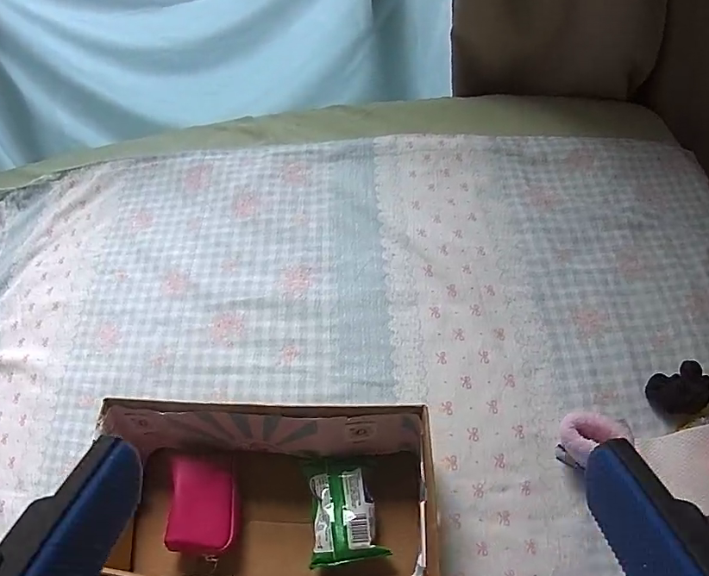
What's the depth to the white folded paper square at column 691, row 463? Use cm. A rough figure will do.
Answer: Close to 44 cm.
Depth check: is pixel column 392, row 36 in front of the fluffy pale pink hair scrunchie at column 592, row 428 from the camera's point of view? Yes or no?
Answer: no
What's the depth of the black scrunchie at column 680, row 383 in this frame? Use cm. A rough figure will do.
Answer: It's about 48 cm away.
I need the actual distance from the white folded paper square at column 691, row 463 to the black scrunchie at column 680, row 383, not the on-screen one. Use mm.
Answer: My estimate is 88 mm.
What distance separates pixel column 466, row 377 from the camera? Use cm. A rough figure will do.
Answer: The depth is 57 cm.
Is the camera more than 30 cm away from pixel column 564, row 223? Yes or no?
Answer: yes
